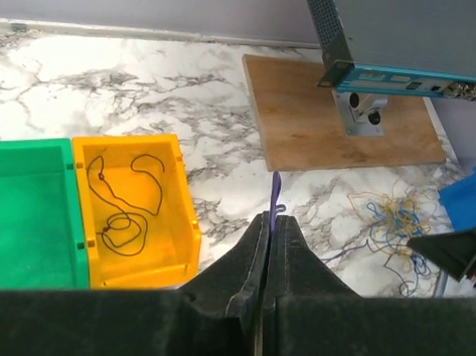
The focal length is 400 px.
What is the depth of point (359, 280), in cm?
64.7
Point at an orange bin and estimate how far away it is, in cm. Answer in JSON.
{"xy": [137, 210], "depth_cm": 51.4}
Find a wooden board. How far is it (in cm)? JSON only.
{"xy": [303, 135], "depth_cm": 69.1}
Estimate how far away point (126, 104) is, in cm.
56.7
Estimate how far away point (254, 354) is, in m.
0.061
